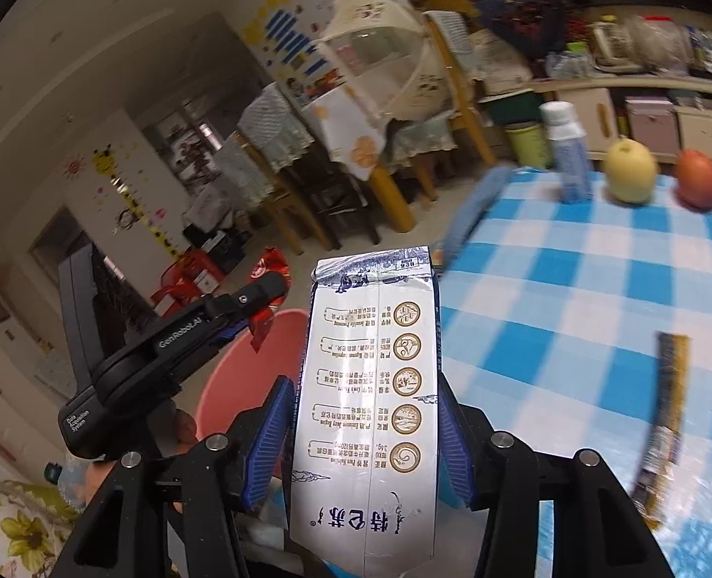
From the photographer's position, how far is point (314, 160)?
138.2 cm

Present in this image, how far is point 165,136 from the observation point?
10.465ft

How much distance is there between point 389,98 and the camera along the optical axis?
3.701 feet

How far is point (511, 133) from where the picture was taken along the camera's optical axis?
1.235m

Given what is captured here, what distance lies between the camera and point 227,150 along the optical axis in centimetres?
150.8

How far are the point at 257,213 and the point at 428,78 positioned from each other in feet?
9.409

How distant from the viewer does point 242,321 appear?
0.177 meters

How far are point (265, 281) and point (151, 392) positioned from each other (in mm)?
103

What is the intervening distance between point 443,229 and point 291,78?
1.978 m

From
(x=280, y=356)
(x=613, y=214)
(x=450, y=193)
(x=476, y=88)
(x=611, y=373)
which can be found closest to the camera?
(x=611, y=373)

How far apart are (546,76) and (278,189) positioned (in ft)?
4.778

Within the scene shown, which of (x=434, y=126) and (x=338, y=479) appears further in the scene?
(x=434, y=126)

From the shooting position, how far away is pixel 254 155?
1456mm

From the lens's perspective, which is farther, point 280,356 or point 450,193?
point 450,193

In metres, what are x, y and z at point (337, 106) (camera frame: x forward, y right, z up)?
(1.141, -0.081, 0.779)

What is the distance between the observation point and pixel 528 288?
28.4 cm

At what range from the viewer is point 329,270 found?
0.143 m

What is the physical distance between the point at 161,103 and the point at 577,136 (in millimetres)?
4376

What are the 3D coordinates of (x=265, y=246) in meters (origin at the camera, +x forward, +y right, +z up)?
(2.859, -0.866, 0.415)

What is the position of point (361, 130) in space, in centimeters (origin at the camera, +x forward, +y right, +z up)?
(120.5, 2.1, 68.6)

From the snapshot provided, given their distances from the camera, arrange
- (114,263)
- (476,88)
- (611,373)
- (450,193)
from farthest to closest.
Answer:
(114,263), (450,193), (476,88), (611,373)

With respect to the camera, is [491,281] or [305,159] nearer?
[491,281]

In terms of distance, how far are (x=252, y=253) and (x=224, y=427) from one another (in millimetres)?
2823
